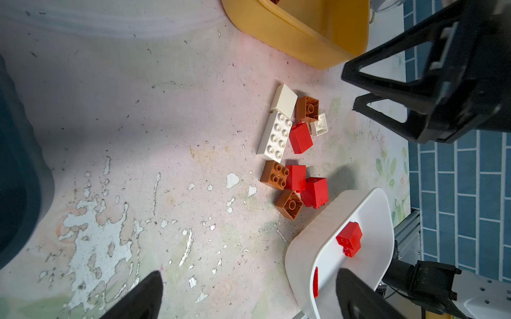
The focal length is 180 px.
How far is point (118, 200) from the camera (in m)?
0.176
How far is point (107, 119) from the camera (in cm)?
16.9
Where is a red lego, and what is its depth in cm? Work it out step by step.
Pixel: (300, 138)
Opposite edges: (296, 125), (304, 151)
Size in pixels = √((304 - 296)² + (151 - 125)²) = 27 px
Physical size ≈ 4.3 cm
Depth = focal length · physical size / size in pixels = 180 · 4.3 / 27 = 28.7 cm
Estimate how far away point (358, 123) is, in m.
0.401
